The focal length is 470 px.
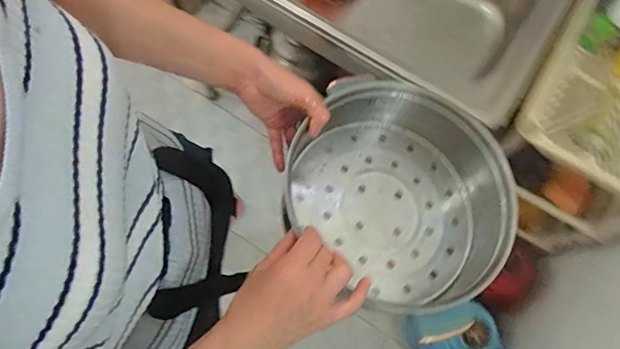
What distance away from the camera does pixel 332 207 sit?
58.1 cm

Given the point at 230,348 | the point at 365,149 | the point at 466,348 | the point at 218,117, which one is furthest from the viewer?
the point at 218,117

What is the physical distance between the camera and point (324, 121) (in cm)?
51.8

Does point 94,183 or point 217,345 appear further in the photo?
point 217,345

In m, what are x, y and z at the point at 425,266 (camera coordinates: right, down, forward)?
(0.141, 0.113, 0.580)

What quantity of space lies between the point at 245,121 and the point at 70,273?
1.211 meters

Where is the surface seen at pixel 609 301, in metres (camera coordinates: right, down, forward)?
(0.669, 0.284, 1.061)

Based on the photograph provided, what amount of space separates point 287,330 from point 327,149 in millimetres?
267

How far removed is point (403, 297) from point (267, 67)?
30.7 centimetres

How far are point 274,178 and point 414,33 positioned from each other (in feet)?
1.953

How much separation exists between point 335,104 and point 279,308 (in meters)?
0.257

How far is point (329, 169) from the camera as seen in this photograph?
0.598 metres

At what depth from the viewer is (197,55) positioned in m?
0.481

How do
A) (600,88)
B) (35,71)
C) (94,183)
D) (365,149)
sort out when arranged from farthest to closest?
1. (600,88)
2. (365,149)
3. (94,183)
4. (35,71)

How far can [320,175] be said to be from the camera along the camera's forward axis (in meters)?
0.594

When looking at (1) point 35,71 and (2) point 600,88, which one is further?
(2) point 600,88

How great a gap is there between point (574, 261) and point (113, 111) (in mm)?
1116

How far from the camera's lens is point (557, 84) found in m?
0.942

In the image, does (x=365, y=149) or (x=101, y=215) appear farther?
(x=365, y=149)

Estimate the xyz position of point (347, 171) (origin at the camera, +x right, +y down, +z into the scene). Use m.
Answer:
(0.047, -0.004, 0.599)

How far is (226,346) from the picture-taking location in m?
0.394

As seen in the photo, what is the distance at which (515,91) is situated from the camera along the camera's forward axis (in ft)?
3.248

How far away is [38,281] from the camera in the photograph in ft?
0.806
